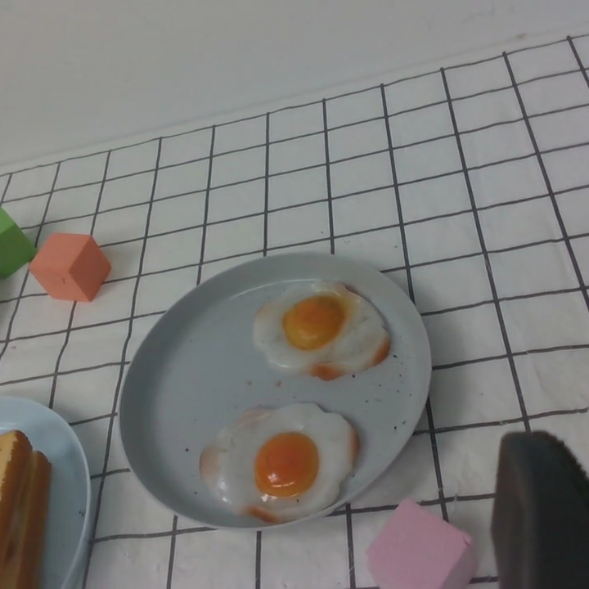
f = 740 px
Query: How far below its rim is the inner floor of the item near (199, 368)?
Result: around 1.6cm
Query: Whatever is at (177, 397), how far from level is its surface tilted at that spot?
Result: around 3 degrees
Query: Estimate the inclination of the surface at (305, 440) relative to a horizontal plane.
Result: around 11 degrees
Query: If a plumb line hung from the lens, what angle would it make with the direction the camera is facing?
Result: around 43 degrees
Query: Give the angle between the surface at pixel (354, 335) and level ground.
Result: around 3 degrees
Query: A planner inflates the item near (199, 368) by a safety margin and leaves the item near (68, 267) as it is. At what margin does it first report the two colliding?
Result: around 8.1cm
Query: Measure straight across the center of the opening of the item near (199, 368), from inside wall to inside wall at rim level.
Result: around 17.0cm
